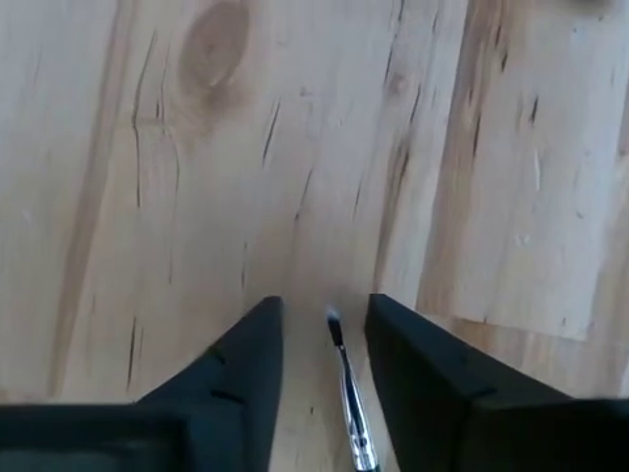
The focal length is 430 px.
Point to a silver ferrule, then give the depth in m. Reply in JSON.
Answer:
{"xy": [347, 392], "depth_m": 0.105}

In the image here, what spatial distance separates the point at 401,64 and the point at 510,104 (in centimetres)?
2.8

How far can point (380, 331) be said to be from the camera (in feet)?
0.298

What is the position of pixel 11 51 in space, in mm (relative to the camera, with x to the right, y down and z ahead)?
(-80, -48, 106)

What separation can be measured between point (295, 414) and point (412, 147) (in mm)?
72

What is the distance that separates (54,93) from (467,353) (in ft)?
0.373

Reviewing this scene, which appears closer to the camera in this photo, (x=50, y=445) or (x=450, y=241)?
(x=50, y=445)

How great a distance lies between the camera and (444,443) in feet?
0.214

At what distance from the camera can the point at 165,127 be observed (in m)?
0.106

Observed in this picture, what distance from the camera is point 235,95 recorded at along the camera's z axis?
10.6 centimetres

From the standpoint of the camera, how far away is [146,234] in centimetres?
10.5

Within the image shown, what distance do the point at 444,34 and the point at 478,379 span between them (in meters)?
0.084

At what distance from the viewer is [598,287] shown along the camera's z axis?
106 millimetres

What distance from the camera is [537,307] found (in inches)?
4.17

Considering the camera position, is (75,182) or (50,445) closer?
(50,445)

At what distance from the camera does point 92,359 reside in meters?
0.104

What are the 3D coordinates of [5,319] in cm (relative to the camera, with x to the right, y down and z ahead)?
(-7.9, 2.1, 10.4)
